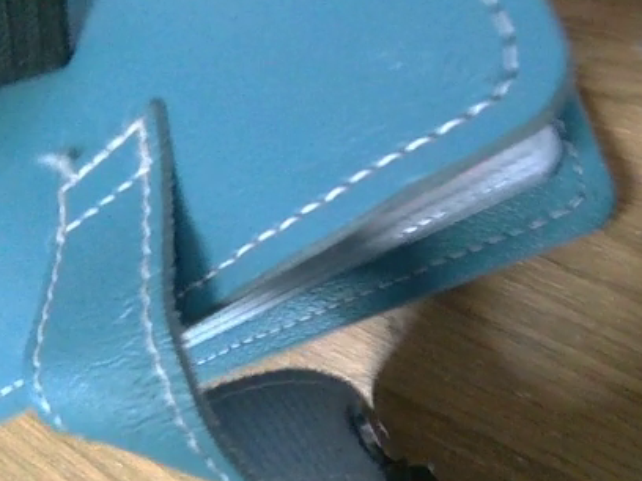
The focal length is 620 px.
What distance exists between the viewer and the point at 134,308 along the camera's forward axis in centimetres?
6.4

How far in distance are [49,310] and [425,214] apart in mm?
44

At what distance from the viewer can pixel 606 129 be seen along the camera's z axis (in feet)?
0.26

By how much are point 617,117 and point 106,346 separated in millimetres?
68

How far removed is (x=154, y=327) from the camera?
62 mm

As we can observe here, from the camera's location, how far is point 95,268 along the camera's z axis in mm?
71

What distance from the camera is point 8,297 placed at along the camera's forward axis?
82 millimetres

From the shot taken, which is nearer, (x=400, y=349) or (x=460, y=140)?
(x=460, y=140)

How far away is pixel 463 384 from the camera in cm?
8.9

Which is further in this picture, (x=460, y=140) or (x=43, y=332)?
(x=43, y=332)

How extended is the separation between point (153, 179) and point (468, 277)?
0.147ft

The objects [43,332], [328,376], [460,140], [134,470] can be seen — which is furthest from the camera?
[134,470]

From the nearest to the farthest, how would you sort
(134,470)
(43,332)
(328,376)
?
(43,332)
(328,376)
(134,470)

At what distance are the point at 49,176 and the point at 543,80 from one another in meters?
0.06

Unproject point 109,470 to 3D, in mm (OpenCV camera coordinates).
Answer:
(-45, 49, 131)

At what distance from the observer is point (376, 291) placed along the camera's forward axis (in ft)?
0.30

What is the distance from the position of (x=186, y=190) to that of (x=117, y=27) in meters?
0.03

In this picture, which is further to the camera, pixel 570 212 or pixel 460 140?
pixel 570 212

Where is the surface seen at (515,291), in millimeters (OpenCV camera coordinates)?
(28, 7, 85)

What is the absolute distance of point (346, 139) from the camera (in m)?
0.06

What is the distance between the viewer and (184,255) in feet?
0.22

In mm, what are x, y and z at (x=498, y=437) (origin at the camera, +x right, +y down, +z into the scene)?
(26, 29, 86)

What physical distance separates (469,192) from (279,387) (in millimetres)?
38
